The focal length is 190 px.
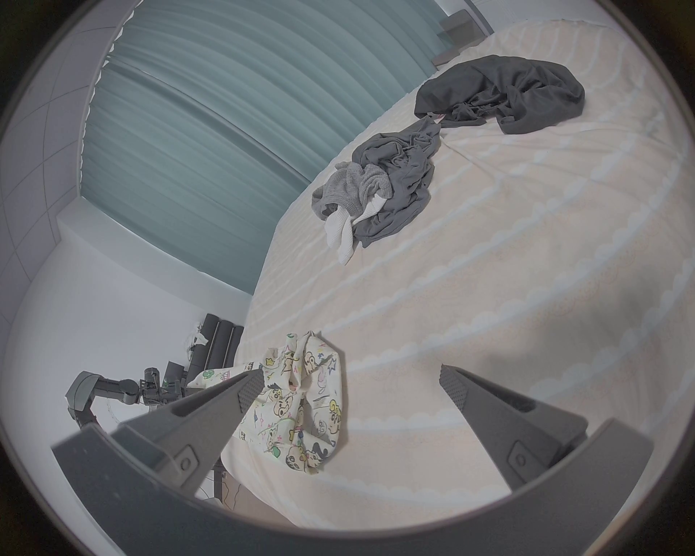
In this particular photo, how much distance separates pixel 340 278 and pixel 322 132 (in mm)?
1289

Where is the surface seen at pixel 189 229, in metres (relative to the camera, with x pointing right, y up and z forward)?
(-1.607, 0.498, 1.523)

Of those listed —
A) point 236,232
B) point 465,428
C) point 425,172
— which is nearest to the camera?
point 465,428

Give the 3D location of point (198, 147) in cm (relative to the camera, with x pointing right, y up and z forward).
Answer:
(-116.5, 102.3, 103.0)

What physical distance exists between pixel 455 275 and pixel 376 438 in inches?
8.18

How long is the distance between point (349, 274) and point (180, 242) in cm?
222.6

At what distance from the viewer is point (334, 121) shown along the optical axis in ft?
3.505

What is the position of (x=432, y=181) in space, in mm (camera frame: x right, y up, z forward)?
(155, 177, 299)

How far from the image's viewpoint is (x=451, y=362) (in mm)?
160

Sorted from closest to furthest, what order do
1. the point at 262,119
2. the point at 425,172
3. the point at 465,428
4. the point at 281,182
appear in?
1. the point at 465,428
2. the point at 425,172
3. the point at 262,119
4. the point at 281,182

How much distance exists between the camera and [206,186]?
4.183 ft

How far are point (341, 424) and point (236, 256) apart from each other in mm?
2079

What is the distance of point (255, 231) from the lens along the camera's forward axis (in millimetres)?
1677

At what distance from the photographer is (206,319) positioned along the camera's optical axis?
1.765 metres

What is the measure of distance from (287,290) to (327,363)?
32.8cm

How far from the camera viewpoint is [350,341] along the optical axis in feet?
0.903

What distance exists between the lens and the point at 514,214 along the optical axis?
16.5cm

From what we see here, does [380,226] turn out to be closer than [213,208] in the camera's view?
Yes

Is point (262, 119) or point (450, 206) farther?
point (262, 119)

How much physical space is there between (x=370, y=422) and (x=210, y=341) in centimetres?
217.5

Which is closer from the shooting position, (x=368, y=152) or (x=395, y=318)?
(x=395, y=318)

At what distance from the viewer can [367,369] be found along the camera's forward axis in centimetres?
22.9

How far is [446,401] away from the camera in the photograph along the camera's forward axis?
0.474 ft
